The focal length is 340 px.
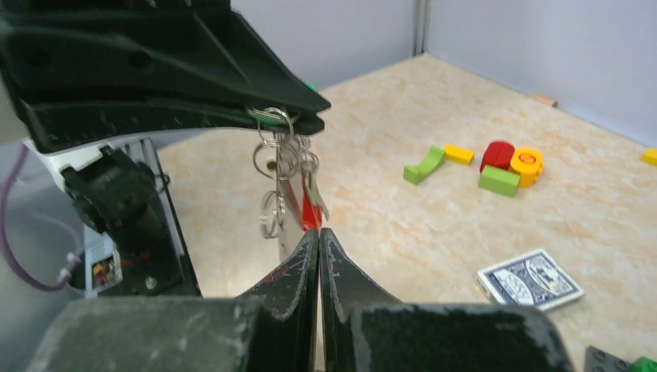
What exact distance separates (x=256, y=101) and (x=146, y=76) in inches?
1.79

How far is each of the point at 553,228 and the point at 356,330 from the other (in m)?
0.507

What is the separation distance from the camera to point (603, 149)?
546 millimetres

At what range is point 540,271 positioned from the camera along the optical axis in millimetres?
377

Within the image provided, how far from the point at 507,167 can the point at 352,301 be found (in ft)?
1.662

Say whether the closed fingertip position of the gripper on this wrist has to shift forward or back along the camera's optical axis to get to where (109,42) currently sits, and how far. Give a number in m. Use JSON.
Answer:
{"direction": "back", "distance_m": 0.022}

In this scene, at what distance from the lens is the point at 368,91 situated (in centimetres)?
76.2

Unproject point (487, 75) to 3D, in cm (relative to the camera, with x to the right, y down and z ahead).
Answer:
(37.3, -26.5, 78.2)

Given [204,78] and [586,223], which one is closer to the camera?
[204,78]

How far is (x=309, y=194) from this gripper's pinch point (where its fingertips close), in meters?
0.034

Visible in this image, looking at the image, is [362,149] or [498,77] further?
[498,77]

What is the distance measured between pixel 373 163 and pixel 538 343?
0.548 meters

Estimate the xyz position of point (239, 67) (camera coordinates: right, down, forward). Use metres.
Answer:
(-0.042, -0.057, 0.158)

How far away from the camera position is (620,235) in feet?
1.389

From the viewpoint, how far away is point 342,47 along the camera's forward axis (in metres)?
0.817

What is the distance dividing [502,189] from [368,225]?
8.04 inches

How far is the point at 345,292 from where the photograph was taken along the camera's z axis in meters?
0.079

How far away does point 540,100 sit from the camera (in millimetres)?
665

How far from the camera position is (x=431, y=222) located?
0.469m

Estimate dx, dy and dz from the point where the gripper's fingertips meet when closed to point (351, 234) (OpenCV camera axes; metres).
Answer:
(0.035, 0.044, 0.318)

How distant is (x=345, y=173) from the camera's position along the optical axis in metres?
0.563

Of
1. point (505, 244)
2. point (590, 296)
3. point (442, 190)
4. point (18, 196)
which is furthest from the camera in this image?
point (18, 196)

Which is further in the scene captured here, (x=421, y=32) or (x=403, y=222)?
(x=421, y=32)

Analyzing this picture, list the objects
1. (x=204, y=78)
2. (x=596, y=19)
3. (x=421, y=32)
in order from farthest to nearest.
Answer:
(x=421, y=32)
(x=596, y=19)
(x=204, y=78)

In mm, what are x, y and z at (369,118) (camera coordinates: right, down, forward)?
(83, -142, 678)

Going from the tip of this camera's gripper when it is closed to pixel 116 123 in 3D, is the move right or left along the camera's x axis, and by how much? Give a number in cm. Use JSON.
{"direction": "left", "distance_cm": 9.1}

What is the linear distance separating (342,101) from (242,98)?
2.008 ft
